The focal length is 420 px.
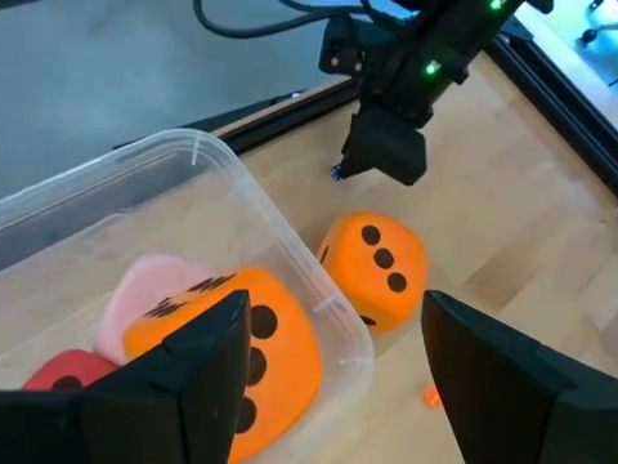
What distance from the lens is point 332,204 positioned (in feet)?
1.430

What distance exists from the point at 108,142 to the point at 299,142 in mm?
1042

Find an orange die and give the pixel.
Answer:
(256,347)

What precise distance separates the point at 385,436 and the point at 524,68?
0.535 metres

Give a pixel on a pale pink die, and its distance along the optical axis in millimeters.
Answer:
[151,291], 267 millimeters

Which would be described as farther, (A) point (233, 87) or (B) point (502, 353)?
(A) point (233, 87)

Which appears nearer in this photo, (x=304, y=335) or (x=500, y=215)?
(x=304, y=335)

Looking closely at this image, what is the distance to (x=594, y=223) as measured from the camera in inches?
21.72

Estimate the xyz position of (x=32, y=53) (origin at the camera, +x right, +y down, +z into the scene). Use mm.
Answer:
(-889, -574, 1301)

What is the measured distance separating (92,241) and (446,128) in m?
0.426

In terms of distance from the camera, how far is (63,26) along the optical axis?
4.515 feet

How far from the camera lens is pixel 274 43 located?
1.664m

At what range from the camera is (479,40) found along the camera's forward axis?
0.993 feet

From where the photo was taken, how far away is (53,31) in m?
1.357

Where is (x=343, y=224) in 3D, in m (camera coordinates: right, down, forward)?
(0.028, -0.006, 0.349)

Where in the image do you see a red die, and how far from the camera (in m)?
(68, 375), 0.239 m

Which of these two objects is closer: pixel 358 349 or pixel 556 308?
pixel 358 349

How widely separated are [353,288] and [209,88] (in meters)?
1.335

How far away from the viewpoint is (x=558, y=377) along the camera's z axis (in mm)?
65

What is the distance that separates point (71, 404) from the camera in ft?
0.117
